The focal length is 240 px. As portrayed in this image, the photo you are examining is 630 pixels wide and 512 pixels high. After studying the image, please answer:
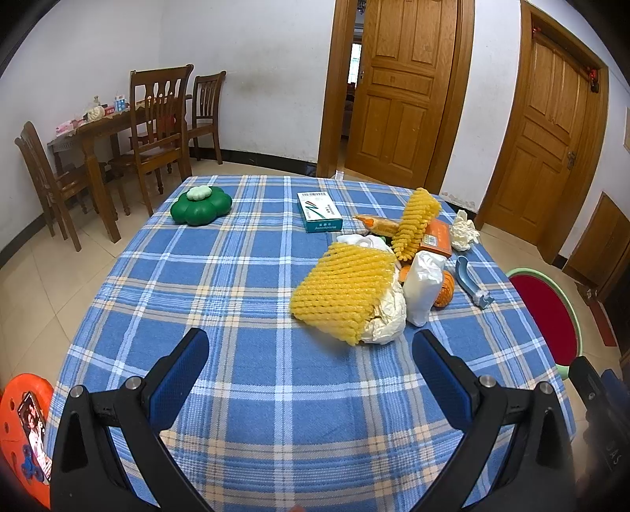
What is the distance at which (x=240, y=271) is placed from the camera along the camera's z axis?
0.260m

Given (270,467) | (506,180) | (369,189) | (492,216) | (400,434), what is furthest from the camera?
(492,216)

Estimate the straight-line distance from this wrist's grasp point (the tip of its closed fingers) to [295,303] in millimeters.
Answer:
81

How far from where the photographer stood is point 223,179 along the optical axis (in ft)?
1.475

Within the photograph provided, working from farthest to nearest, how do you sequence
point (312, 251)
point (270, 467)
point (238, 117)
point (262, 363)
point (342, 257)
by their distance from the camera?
point (238, 117) > point (312, 251) > point (342, 257) > point (262, 363) > point (270, 467)

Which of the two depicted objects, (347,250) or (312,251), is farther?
(312,251)

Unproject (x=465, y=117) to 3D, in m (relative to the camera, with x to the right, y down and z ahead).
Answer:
(1.038, -0.973, 1.188)

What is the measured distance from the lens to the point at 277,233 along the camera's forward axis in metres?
0.318

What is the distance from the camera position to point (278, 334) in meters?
0.204

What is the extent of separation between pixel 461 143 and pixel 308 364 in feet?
5.835

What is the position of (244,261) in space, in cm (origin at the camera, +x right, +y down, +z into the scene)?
(-7.8, 0.1, 27.3)

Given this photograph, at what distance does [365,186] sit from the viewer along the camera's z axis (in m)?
0.474

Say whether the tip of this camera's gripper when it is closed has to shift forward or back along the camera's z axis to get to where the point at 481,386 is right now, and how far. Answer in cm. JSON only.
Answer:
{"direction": "back", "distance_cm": 7.2}

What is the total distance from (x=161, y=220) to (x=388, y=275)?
0.336m

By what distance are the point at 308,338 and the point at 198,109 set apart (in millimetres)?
2488

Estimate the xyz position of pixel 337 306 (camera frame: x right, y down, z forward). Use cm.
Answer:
(1.9, 3.5, 18.1)

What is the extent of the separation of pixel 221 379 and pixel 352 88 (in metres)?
2.413

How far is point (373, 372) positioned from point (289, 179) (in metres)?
0.391

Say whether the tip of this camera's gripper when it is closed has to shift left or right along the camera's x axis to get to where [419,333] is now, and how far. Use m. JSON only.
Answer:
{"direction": "right", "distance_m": 0.049}

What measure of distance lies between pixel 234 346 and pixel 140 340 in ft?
0.316

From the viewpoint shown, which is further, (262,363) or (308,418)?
(262,363)

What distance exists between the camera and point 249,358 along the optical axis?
18.4 cm

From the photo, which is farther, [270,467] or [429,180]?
[429,180]

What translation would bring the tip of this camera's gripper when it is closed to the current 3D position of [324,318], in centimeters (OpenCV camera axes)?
(1.0, 0.9, 5.3)

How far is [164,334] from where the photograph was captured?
0.613 ft

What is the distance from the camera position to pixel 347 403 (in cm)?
16.0

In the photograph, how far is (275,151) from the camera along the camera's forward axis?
1938mm
